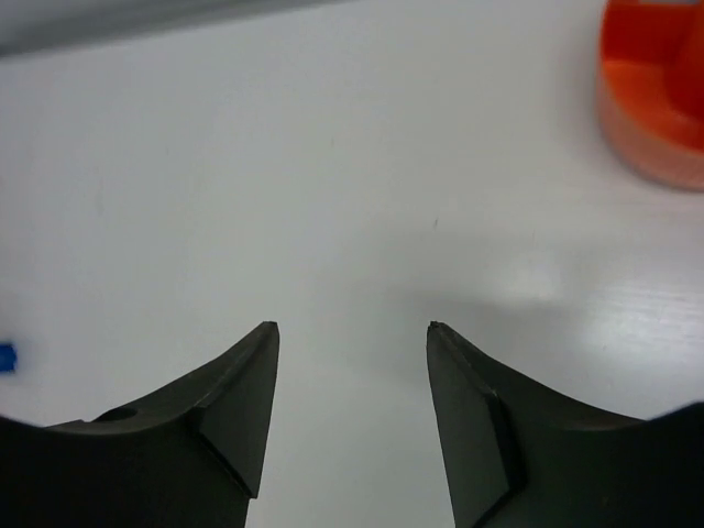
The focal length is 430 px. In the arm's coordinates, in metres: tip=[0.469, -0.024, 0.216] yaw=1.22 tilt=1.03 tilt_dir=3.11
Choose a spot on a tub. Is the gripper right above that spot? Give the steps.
Tub: pixel (658, 99)
Going straight down, the gripper lands at: (483, 319)
Error right in the picture ≈ 0.125 m
Error up in the picture ≈ 0.146 m
Picture right, in the arm's axes = (cos(yaw), sin(yaw)) = (cos(1.22), sin(1.22)) = (0.344, 0.939)
Picture up, in the arm's axes = (-sin(yaw), cos(yaw)) = (-0.939, 0.344)
Move = error right · picture right + error up · picture up = 0.125 · (0.344, 0.939) + 0.146 · (-0.939, 0.344) = (-0.094, 0.168) m
New position = tip + move = (0.469, -0.024) + (-0.094, 0.168) = (0.375, 0.144) m
Distance to move = √((-0.094)² + 0.168²) = 0.193 m
Lined up (within 0.02 m)? 0.193 ≥ 0.02, so no
